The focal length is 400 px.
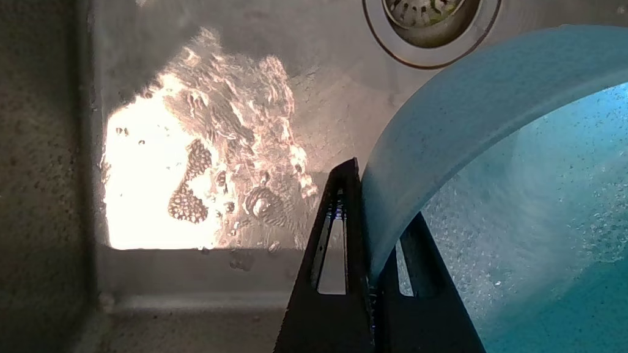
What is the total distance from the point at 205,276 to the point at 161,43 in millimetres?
168

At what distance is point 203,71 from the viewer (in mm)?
258

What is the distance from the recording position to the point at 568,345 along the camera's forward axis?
0.500ft

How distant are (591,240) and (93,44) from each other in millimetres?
277

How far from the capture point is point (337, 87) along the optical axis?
0.28m

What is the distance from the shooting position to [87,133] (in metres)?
0.25

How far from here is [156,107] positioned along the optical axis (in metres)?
0.26

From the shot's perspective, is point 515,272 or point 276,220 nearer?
point 515,272

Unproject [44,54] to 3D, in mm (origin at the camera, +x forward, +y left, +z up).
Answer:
(209, 139, 63)

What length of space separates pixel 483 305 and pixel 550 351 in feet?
0.10

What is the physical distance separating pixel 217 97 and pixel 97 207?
10.8cm

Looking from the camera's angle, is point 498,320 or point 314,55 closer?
point 498,320

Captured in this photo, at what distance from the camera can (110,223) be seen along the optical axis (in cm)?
27.1

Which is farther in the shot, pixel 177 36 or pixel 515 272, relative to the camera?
pixel 177 36

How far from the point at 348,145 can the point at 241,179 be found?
0.274ft

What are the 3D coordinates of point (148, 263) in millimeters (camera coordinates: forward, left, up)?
(288, 120, -63)

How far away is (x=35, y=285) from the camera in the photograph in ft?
0.71

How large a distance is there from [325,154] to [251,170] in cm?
5.6

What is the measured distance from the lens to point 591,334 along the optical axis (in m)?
0.15

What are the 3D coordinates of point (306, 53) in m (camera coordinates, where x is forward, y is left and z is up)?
(0.270, 0.005, 0.082)

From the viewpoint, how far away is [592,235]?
15.6 cm
